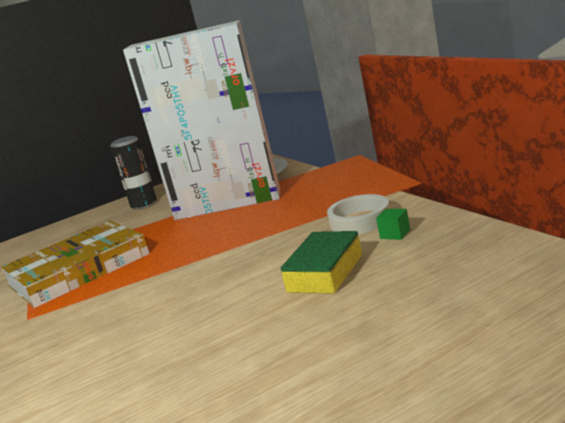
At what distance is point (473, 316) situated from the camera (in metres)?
0.73

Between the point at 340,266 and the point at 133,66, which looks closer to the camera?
the point at 340,266

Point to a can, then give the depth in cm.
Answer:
[134, 172], 130.5 cm

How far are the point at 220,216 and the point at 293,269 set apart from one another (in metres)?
0.37

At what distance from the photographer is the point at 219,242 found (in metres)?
1.09

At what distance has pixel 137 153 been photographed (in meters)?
1.30

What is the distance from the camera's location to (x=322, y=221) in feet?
3.52

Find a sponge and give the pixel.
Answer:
[321,262]

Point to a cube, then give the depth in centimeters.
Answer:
(393, 223), 94.4 centimeters

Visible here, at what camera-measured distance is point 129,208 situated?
4.455 feet

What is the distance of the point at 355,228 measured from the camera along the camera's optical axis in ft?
3.27

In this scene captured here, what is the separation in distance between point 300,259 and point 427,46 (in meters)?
1.67

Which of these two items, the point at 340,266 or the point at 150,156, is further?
the point at 150,156

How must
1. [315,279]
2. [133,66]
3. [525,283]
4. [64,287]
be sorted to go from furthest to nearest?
[133,66], [64,287], [315,279], [525,283]

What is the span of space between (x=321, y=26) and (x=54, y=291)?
1726mm

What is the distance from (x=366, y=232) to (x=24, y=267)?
52.6cm

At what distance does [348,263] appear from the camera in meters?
0.89

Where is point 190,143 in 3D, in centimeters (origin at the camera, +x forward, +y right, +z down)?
(118.0, -15.6, -11.4)

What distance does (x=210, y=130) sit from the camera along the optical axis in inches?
46.09

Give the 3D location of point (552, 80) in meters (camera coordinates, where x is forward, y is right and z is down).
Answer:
(1.180, 0.459, -0.223)
